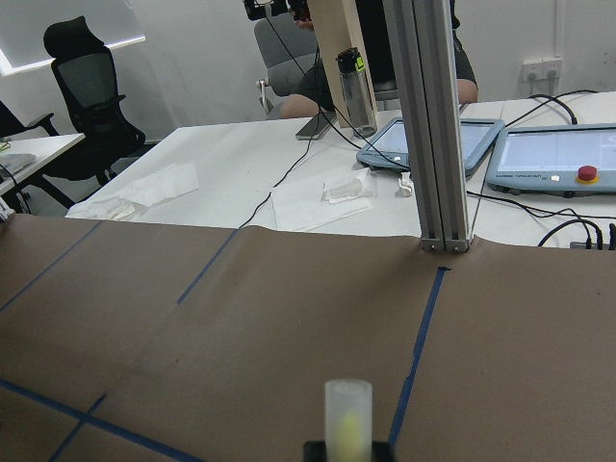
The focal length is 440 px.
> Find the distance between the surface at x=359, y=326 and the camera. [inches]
23.0 inches
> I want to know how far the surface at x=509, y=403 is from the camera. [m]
0.453 meters
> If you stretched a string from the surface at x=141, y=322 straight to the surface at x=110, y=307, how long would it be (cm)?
9.5 centimeters
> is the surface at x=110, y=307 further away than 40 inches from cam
no
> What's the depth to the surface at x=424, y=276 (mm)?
623 millimeters
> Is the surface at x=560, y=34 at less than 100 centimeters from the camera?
no
